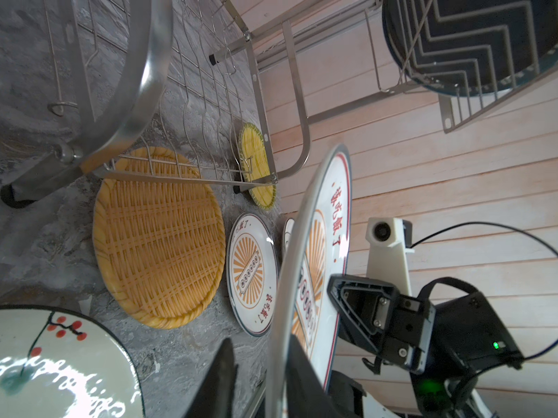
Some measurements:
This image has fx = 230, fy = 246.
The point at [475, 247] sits 0.624m from the camera.
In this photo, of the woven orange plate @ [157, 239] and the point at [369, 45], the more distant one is the point at [369, 45].
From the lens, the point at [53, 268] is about 0.154m away.
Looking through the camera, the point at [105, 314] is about 0.181m away.
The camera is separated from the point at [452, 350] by 0.263m.
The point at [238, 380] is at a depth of 0.340m.
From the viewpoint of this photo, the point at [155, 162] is 0.235m away.
